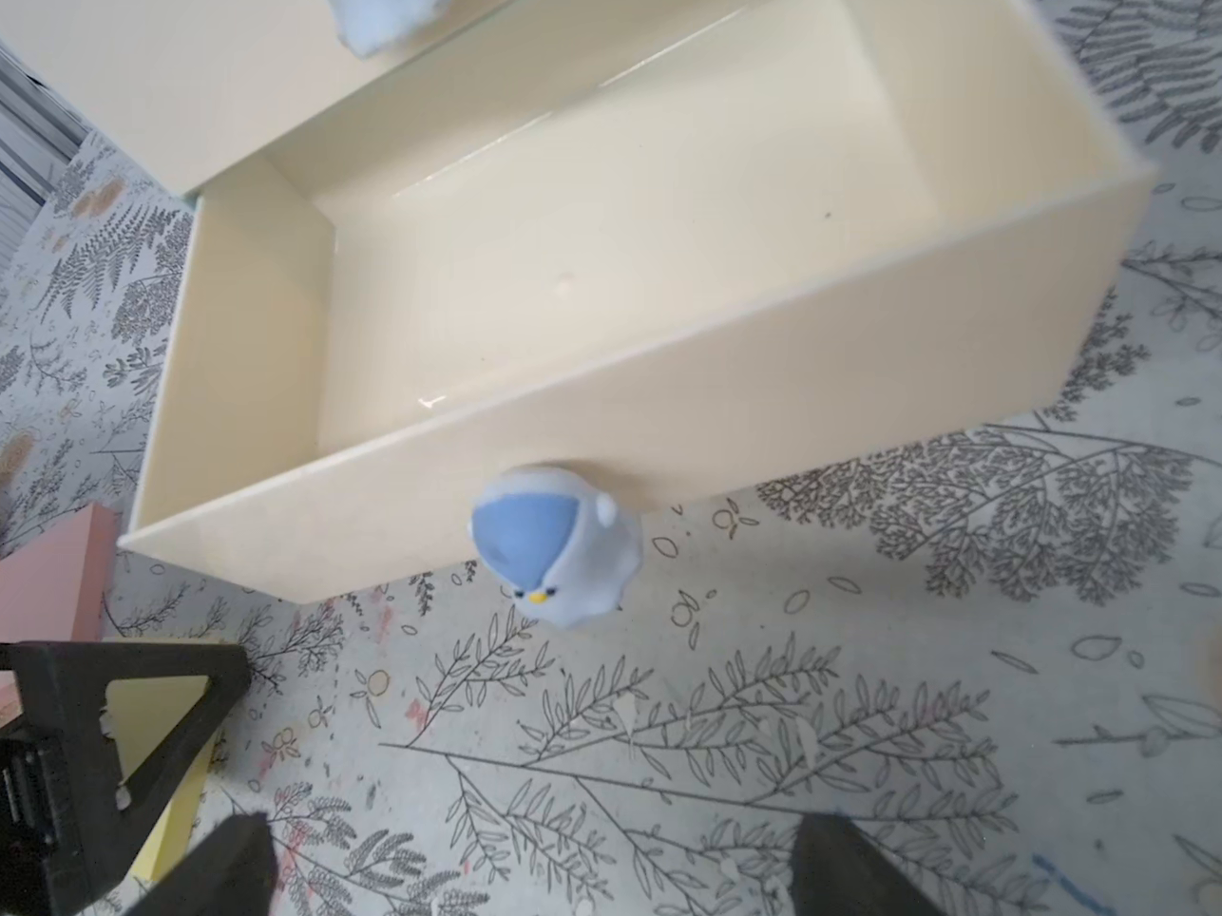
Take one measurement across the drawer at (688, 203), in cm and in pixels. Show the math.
Physical size ≈ 17.2 cm
Opposite edges: (171, 341), (1092, 97)
Size in the image = √((1092 - 171)² + (341 - 97)²) = 953 px
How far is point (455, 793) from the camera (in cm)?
18.9
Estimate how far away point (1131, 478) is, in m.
0.145
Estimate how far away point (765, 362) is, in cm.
9.3
